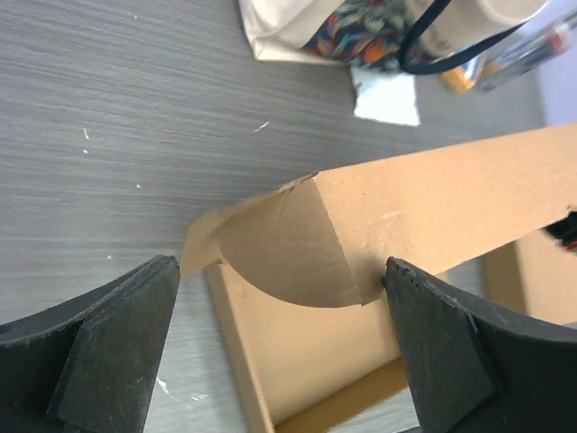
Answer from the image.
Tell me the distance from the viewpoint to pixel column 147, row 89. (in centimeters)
36.9cm.

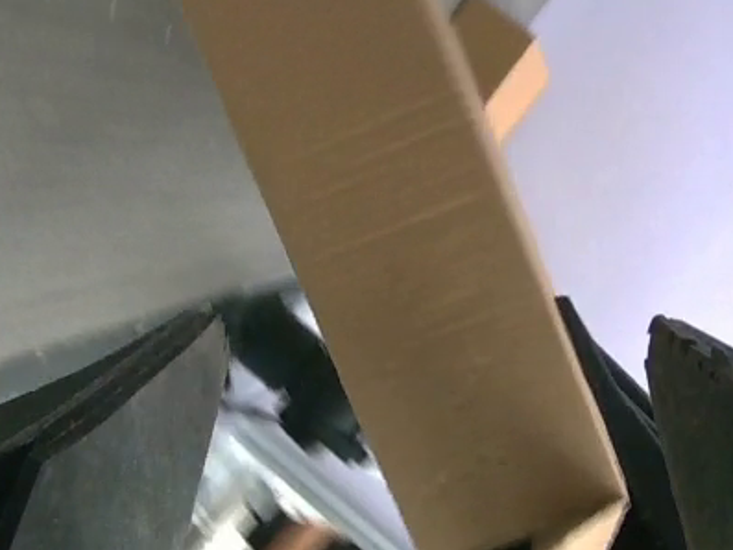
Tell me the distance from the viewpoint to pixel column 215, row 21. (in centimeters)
18.8cm.

